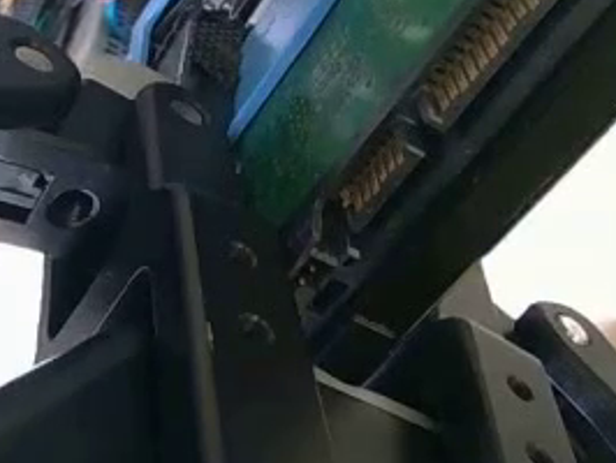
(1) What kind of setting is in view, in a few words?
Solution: Close-up of electronic hardware
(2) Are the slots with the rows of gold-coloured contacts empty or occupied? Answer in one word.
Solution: Empty
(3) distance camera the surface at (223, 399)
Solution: Looks like 7.3 cm.
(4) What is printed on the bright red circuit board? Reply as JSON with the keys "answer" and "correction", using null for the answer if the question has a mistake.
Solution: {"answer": null, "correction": "The circuit board is green, not red."}
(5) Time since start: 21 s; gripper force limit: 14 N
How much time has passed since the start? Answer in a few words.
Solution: 21 s
